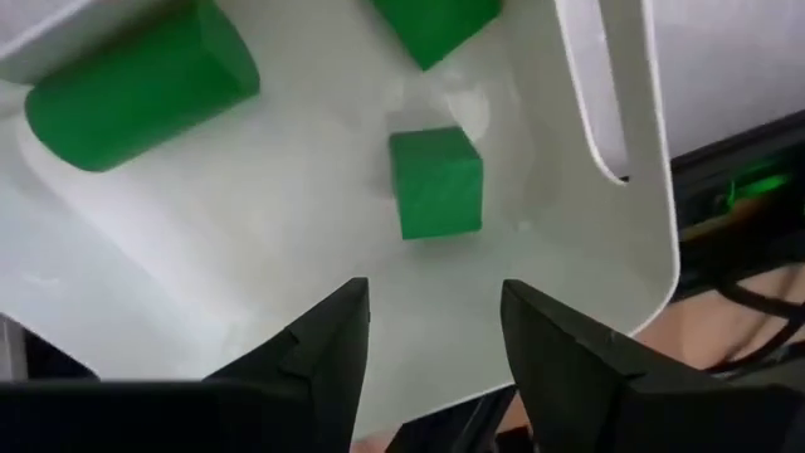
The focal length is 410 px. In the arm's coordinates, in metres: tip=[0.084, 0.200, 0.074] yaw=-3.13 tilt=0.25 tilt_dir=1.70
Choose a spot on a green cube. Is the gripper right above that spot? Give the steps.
Green cube: at (437, 162)
Spot straight below the gripper: (427, 204)
Error right in the picture ≈ 0.003 m
Error up in the picture ≈ 0.014 m
Picture right, in the arm's axes = (cos(yaw), sin(yaw)) = (cos(-3.13), sin(-3.13)) = (-1.000, -0.012)
Picture up, in the arm's axes = (-sin(yaw), cos(yaw)) = (0.012, -1.000)
Move = error right × picture right + error up × picture up = 0.003 × (-1.000, -0.012) + 0.014 × (0.012, -1.000) = (-0.003, -0.014) m
Goal = tip + move = (0.084, 0.200) + (-0.003, -0.014) = (0.081, 0.186) m
Distance to move = √((-0.003)² + (-0.014)²) = 0.014 m
Lined up (within 0.02 m)? 0.014 < 0.02, so yes
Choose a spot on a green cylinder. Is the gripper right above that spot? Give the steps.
Green cylinder: at (164, 81)
Spot straight below the gripper: (427, 204)
Error right in the picture ≈ -0.077 m
Error up in the picture ≈ 0.044 m
Picture right, in the arm's axes = (cos(yaw), sin(yaw)) = (cos(-3.13), sin(-3.13)) = (-1.000, -0.012)
Picture up, in the arm's axes = (-sin(yaw), cos(yaw)) = (0.012, -1.000)
Move = error right × picture right + error up × picture up = -0.077 × (-1.000, -0.012) + 0.044 × (0.012, -1.000) = (0.078, -0.043) m
Goal = tip + move = (0.084, 0.200) + (0.078, -0.043) = (0.162, 0.157) m
Distance to move = √(0.078² + (-0.043)²) = 0.089 m
Lined up (within 0.02 m)? 0.089 ≥ 0.02, so no
